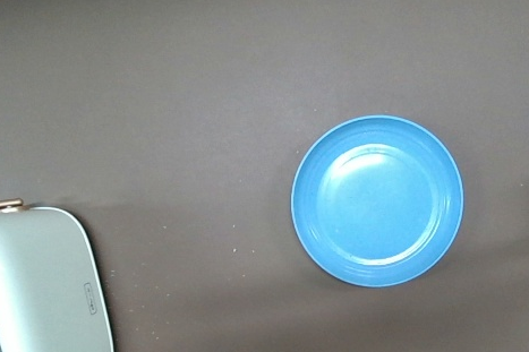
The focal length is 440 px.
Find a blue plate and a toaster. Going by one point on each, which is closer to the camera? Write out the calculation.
Blue plate: pixel (378, 187), depth ~ 52.5 cm
Toaster: pixel (16, 284), depth ~ 40.1 cm
Comparison: 40.1 < 52.5
Answer: toaster
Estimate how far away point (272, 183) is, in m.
0.536
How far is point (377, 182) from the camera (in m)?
0.524
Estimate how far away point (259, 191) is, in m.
0.538
